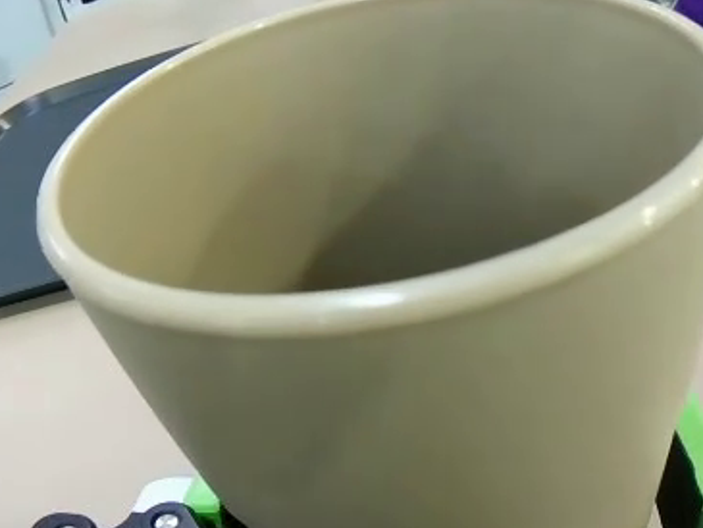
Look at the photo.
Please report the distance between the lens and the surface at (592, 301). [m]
0.05 m
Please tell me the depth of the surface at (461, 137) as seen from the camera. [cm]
11 cm
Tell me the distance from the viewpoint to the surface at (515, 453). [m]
0.06 m
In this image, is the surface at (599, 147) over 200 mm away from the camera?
no
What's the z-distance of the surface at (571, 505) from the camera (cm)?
7 cm
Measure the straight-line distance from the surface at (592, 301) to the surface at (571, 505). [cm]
3 cm
